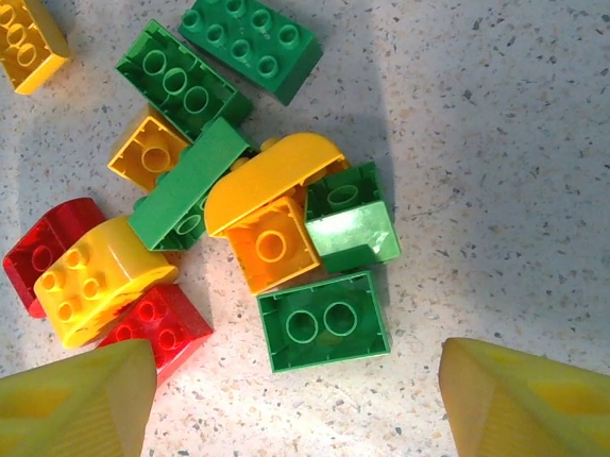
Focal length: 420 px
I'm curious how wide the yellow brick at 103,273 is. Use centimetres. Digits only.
3

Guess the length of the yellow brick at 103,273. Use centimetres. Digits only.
5

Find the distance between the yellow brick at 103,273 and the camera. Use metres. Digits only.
0.18

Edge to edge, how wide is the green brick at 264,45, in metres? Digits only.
0.03

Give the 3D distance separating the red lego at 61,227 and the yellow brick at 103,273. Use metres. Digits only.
0.05

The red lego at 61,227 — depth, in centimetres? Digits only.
21

